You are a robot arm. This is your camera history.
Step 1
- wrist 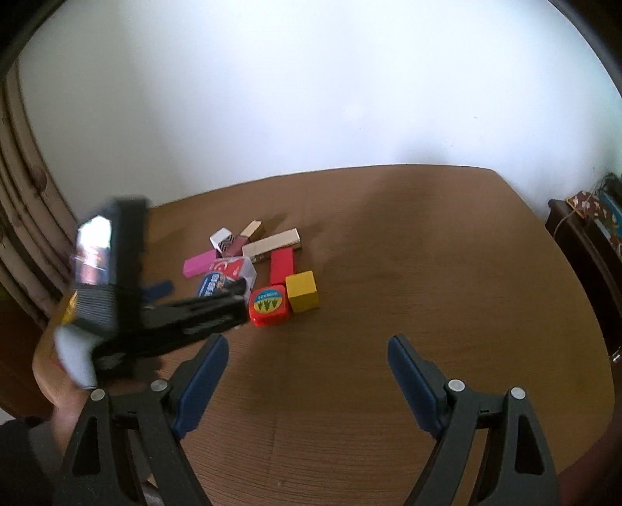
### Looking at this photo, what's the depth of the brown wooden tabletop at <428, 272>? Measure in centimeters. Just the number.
26.8

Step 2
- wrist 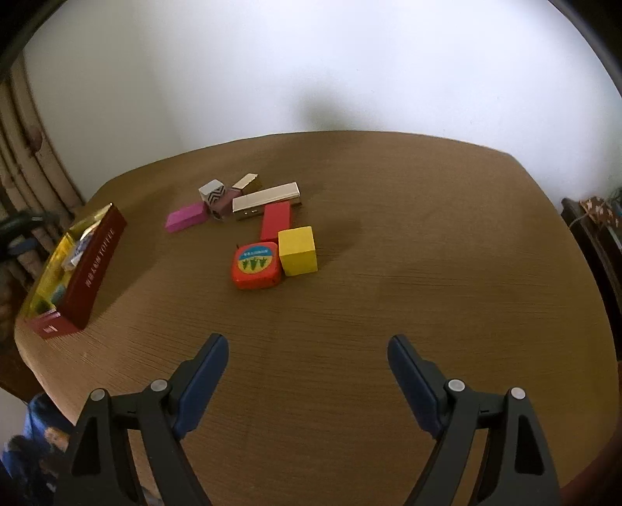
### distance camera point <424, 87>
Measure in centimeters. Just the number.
32.2

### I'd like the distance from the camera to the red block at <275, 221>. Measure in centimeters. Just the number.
26.1

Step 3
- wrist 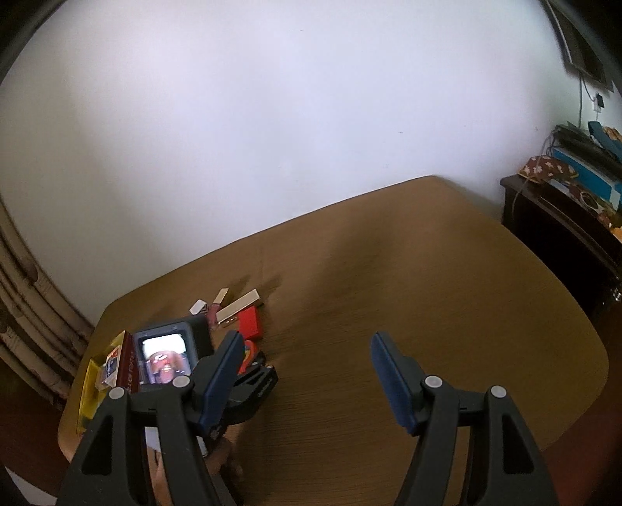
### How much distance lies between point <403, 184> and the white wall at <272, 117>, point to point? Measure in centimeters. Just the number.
34.1

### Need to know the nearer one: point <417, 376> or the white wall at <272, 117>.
point <417, 376>

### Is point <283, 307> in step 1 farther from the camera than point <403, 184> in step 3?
no

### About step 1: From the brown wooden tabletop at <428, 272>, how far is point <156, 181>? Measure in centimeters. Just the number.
72.0

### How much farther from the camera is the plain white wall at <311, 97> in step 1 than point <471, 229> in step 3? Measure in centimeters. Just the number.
6.9

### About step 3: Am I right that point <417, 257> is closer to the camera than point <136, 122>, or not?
yes

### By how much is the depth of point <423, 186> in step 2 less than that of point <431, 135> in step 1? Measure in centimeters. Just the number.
12.1

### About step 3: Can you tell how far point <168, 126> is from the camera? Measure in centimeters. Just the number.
41.8

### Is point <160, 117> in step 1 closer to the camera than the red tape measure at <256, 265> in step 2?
no

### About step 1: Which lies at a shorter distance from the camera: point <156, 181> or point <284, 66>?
point <284, 66>

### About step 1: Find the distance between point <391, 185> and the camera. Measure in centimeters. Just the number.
41.4

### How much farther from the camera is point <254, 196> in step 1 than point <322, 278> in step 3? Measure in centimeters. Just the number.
10.6

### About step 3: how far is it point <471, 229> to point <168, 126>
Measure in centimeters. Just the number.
66.6

